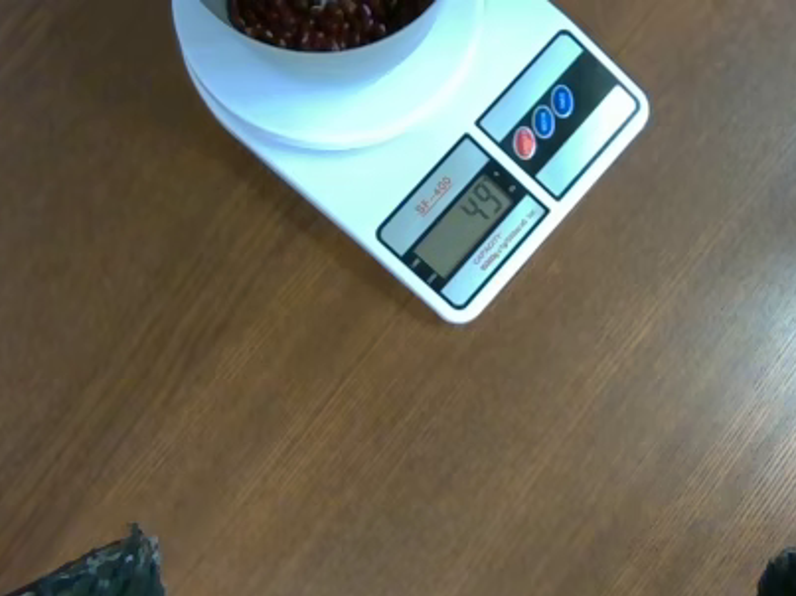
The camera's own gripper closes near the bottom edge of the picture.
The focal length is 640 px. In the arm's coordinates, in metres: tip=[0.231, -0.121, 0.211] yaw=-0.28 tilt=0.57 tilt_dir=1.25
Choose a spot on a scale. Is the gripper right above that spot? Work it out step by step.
Scale: pixel (449, 145)
Spot straight below the gripper: (455, 475)
Offset right in the picture ≈ -0.005 m
Offset up in the picture ≈ 0.159 m
Picture right, in the arm's axes = (cos(yaw), sin(yaw)) = (cos(-0.28), sin(-0.28)) = (0.961, -0.276)
Picture up, in the arm's axes = (-sin(yaw), cos(yaw)) = (0.276, 0.961)
Move = offset right × picture right + offset up × picture up = -0.005 × (0.961, -0.276) + 0.159 × (0.276, 0.961) = (0.039, 0.154) m
Goal = tip + move = (0.231, -0.121) + (0.039, 0.154) = (0.270, 0.033) m
Length of the move = √(0.039² + 0.154²) = 0.159 m
Lined up (within 0.02 m)? 0.159 ≥ 0.02, so no
